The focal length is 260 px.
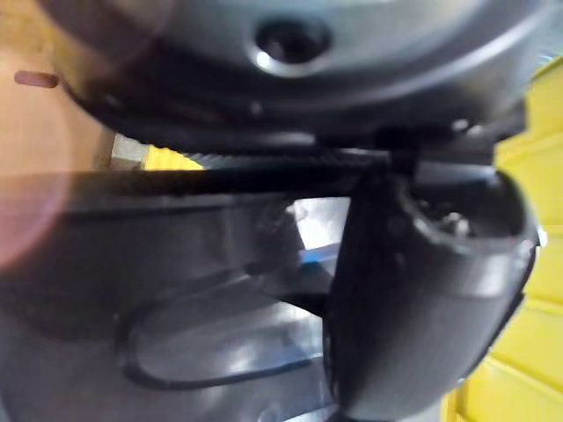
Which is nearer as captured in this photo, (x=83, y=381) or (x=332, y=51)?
(x=332, y=51)

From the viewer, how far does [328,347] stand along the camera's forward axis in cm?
7.4

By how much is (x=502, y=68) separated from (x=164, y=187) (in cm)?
8.0

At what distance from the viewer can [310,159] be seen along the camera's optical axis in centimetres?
6.9

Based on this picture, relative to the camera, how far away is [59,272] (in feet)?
0.265

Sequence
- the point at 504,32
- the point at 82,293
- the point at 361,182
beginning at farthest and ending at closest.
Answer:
the point at 82,293, the point at 361,182, the point at 504,32

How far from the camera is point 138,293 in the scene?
0.292 ft

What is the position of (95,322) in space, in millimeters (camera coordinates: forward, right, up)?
(87, -66, -32)

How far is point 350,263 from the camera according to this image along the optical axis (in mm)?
63

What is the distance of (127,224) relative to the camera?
0.080 meters

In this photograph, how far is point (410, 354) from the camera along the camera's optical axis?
0.054 meters

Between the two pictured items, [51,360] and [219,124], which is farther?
[51,360]

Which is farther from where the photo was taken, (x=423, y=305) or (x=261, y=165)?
(x=261, y=165)

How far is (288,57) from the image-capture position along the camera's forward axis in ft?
0.141

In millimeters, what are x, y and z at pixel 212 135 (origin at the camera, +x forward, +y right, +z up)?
(50, -16, 17)

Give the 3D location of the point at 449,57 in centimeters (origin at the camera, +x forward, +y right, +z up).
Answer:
(3.8, 2.3, 2.4)

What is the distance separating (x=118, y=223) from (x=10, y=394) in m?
0.069

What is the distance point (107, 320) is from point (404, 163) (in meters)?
0.102

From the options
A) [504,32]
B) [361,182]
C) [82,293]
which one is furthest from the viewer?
[82,293]

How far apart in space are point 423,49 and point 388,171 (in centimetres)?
2.2

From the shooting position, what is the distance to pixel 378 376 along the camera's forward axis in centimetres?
6.0

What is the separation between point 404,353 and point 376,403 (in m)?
0.021

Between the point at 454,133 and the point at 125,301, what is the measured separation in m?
0.104
